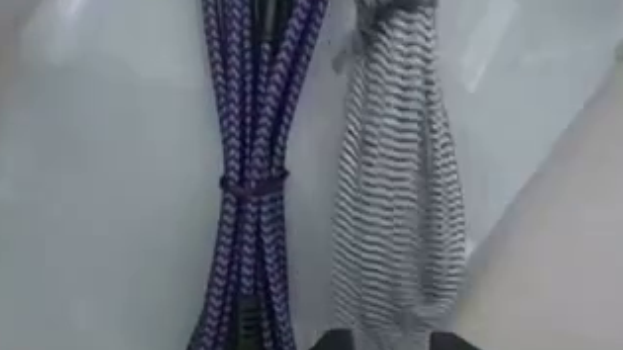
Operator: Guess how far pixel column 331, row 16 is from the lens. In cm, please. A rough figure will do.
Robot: roughly 17 cm
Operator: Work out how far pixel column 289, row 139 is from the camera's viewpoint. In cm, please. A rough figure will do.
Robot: roughly 17 cm
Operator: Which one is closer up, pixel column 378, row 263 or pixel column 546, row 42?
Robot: pixel column 378, row 263
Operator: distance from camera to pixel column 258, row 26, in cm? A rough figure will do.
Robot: roughly 16 cm
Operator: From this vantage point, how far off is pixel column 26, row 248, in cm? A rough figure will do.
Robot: roughly 15 cm
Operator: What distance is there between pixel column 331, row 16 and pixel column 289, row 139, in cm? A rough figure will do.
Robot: roughly 3 cm
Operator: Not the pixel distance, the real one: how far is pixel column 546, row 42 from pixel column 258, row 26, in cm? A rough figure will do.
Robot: roughly 8 cm
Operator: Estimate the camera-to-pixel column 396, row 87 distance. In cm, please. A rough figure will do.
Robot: roughly 15 cm
